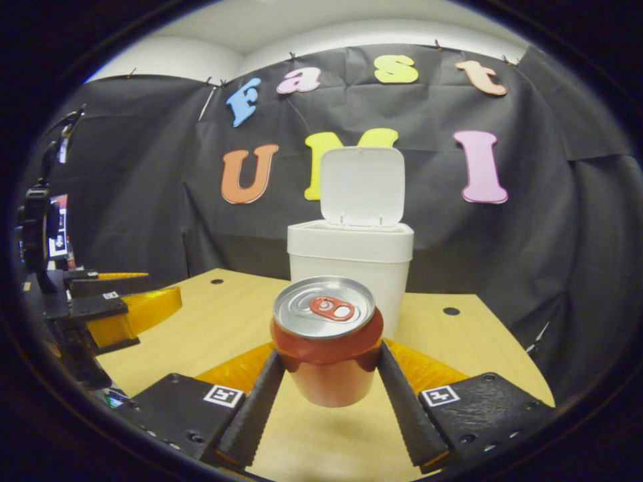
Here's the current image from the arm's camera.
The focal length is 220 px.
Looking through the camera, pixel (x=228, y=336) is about 43 centimetres away.
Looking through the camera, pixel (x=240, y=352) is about 38 centimetres away.
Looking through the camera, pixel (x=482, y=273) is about 58 centimetres away.
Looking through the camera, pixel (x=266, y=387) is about 8 centimetres away.
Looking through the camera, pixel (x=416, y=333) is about 44 centimetres away.
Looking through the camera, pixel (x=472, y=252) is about 58 centimetres away.
